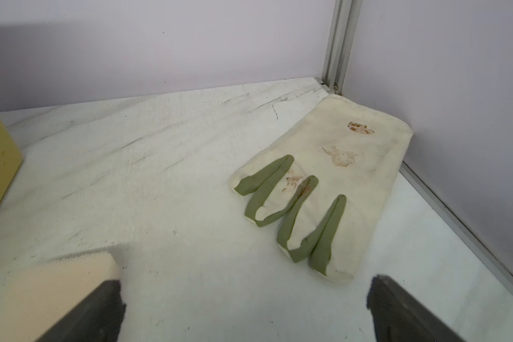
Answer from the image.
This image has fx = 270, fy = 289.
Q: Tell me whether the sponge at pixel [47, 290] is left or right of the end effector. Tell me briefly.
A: Going by the photo, left.
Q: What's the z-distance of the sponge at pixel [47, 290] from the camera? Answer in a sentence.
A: It's roughly 204 millimeters from the lens.
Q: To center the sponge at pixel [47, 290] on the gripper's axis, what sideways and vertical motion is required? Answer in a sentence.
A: It's 153 millimeters left and 100 millimeters down in the gripper's frame.
